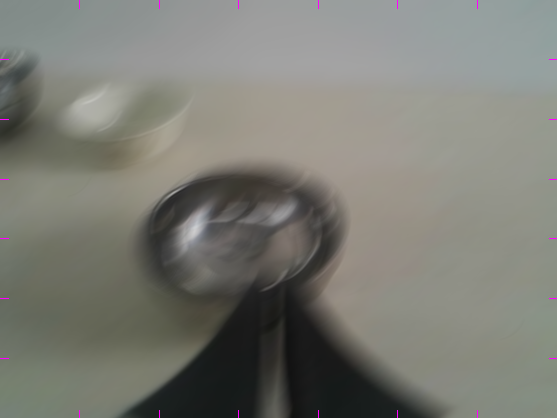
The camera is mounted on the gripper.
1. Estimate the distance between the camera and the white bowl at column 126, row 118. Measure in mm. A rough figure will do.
520
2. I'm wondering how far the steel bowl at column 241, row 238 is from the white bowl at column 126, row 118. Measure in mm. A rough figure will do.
262
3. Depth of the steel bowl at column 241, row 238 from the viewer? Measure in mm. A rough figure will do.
349
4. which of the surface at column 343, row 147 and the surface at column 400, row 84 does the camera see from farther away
surface at column 400, row 84
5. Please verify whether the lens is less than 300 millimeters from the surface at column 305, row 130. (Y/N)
N
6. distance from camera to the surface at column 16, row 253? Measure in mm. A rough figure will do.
362
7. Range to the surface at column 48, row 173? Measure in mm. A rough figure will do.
457
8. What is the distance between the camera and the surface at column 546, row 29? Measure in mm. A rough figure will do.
569
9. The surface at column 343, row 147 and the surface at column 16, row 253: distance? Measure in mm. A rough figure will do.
348
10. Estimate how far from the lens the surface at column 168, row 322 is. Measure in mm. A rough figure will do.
310
